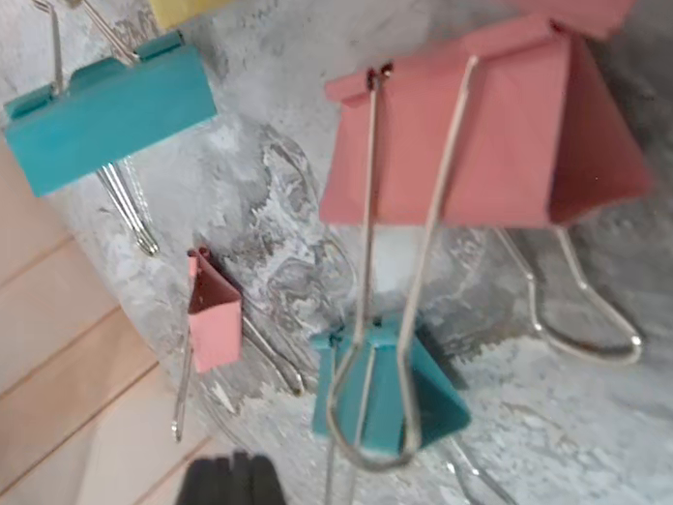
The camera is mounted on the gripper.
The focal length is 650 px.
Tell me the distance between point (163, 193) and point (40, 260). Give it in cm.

32 cm

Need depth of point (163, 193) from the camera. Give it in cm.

26 cm

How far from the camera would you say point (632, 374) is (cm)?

12 cm

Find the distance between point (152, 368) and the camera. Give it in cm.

52 cm

